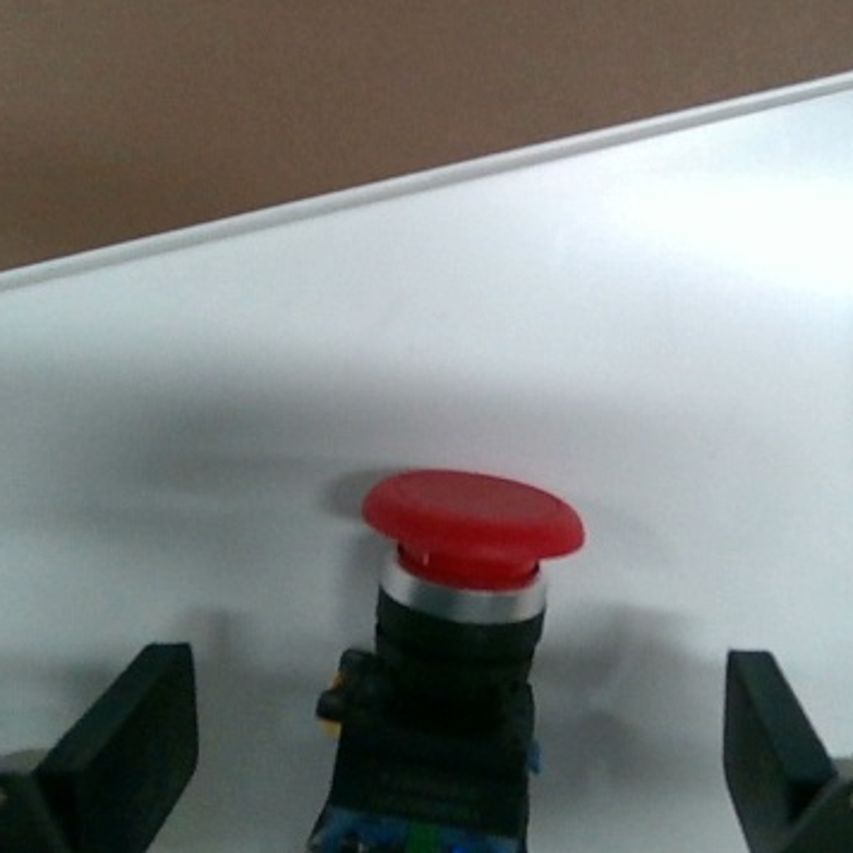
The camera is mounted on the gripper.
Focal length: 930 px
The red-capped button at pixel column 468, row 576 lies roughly 0.018 metres from the fingertips.
